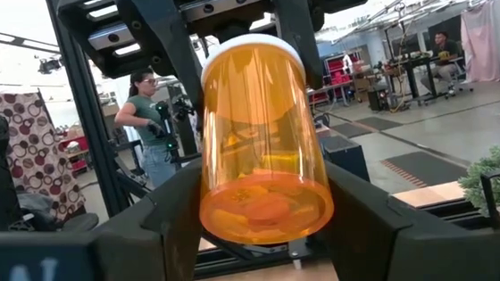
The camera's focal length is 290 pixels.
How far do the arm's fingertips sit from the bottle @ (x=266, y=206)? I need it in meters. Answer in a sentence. Distance from the claw tips to the bottle @ (x=266, y=206) is estimated at 0.029 meters.
